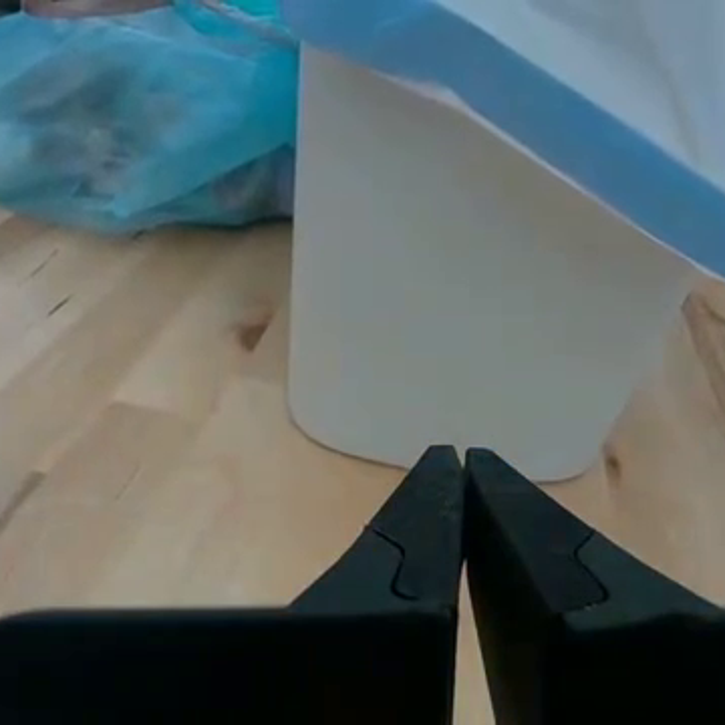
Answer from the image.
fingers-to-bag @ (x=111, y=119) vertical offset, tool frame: 6 cm up
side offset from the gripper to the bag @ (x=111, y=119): 18 cm to the left
